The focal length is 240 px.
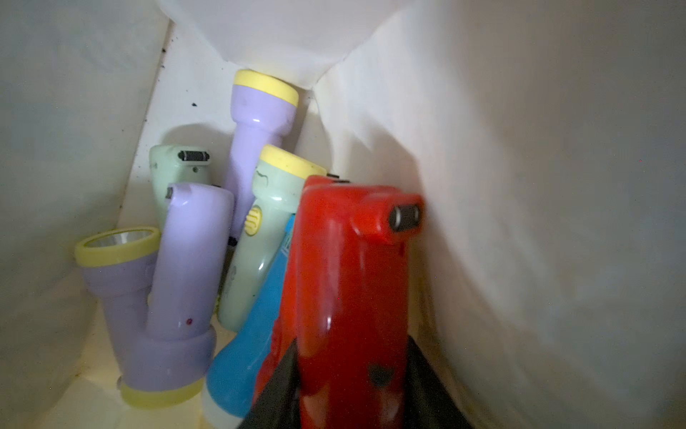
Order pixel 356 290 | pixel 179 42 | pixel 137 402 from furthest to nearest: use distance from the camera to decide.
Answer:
pixel 179 42, pixel 137 402, pixel 356 290

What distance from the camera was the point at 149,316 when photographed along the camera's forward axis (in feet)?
0.474

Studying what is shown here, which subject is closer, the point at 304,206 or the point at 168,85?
the point at 304,206

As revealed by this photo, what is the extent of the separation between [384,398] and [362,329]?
0.021m

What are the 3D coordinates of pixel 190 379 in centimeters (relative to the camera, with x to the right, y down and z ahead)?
(-9.3, 9.4, 14.6)

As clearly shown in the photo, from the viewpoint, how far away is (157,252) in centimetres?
16.2

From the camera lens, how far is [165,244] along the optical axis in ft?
0.463

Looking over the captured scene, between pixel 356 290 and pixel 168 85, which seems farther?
pixel 168 85

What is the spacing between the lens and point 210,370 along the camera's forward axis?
14.4 centimetres

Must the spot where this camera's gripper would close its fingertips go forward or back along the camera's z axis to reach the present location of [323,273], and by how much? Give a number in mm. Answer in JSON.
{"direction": "back", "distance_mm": 27}

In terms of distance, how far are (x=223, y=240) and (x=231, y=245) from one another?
1.9 cm

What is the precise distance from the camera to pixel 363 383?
0.221 feet

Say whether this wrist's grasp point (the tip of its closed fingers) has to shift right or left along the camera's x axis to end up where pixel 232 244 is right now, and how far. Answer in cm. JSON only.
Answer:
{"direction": "left", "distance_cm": 7.9}

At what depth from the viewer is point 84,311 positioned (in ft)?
0.561

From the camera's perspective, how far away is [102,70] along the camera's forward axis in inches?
5.34

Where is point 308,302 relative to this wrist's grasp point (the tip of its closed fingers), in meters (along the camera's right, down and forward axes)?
(-0.011, -0.026, -0.023)

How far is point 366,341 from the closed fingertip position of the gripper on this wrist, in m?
0.033

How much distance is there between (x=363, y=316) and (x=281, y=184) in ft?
0.324

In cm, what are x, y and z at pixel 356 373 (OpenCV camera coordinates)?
(0.4, 4.2, 6.7)

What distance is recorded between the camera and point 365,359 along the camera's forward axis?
6.7 centimetres

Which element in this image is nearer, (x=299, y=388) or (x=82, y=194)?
(x=299, y=388)

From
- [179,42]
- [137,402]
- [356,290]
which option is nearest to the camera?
[356,290]

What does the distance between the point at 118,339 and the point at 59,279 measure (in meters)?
0.051

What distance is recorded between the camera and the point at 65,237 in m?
0.148

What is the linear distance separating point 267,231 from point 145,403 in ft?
0.370

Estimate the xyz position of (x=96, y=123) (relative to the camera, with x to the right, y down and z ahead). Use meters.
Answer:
(-0.148, -0.050, 0.144)

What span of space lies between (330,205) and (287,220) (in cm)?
8.9
